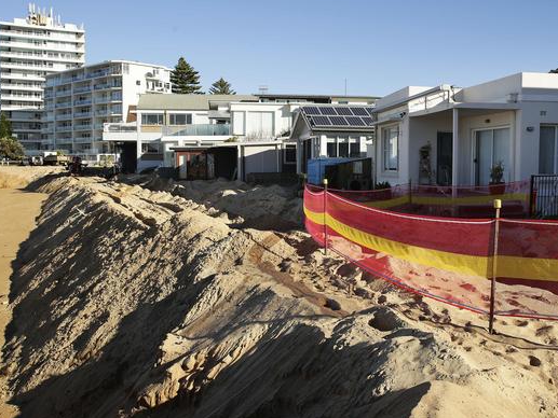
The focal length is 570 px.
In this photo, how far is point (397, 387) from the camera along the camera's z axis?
4.54 m

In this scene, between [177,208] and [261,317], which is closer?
[261,317]

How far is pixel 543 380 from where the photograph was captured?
5060 millimetres

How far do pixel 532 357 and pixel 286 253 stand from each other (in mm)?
5523

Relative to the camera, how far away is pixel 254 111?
142ft

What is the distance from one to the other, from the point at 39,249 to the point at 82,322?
926cm

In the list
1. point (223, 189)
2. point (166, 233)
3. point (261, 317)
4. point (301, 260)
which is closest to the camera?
point (261, 317)

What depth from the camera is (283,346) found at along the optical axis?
6036mm

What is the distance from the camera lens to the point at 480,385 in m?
4.46

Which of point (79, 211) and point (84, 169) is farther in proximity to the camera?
point (84, 169)

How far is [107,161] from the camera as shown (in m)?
68.7

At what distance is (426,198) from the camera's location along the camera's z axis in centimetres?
1619

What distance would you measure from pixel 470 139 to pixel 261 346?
13251mm

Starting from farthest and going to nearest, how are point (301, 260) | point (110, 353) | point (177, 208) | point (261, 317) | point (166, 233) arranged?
point (177, 208) → point (166, 233) → point (301, 260) → point (110, 353) → point (261, 317)

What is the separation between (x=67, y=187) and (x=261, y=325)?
3331 cm

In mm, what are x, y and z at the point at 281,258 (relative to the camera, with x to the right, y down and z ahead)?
(37, 875, 10273)

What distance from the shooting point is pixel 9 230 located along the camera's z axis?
80.1 ft

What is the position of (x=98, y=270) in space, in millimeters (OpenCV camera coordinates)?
(-3851, 1324, 12212)

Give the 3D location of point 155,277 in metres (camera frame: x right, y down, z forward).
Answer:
(-2.23, 1.24, 10.38)

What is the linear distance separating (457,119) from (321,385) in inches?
486

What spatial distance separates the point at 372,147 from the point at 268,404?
69.6ft

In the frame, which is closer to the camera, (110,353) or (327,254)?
(110,353)

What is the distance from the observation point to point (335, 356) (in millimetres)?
5339
